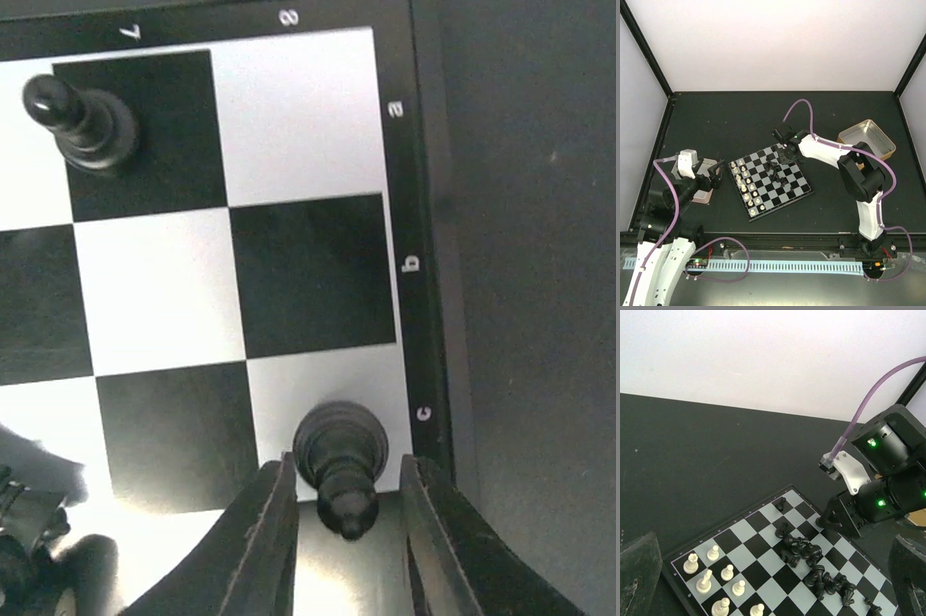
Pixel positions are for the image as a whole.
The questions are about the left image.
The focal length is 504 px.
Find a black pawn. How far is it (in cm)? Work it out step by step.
Location: (83, 123)
Edges: (39, 75), (126, 161)
Size in the image = √((126 − 39)² + (161 − 75)²) = 122 px
Physical size ≈ 2.2 cm
Depth = focal length × physical size ÷ size in the image = 504 × 2.2 ÷ 122 = 9.1 cm
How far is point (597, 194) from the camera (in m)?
0.121
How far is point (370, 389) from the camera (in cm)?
10.6
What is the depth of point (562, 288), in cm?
12.3
